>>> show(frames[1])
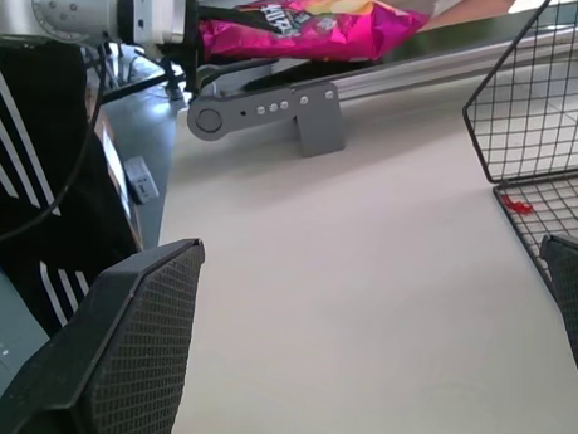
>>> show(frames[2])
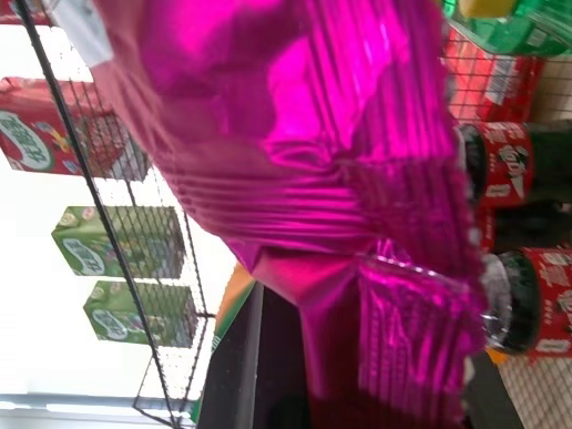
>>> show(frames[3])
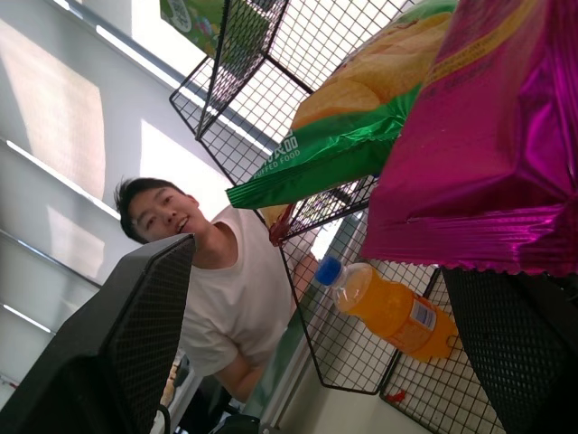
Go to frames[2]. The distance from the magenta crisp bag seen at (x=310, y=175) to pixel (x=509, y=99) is 403 millimetres.
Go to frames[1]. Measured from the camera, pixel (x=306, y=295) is 329 millimetres away.
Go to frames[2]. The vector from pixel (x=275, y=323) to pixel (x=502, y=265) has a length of 208 millimetres.
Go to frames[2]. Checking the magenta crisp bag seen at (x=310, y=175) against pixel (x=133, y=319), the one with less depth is the magenta crisp bag seen at (x=310, y=175).
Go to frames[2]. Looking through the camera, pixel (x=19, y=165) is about 348 millimetres away.
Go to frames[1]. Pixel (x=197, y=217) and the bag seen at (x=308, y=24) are 199 millimetres apart.
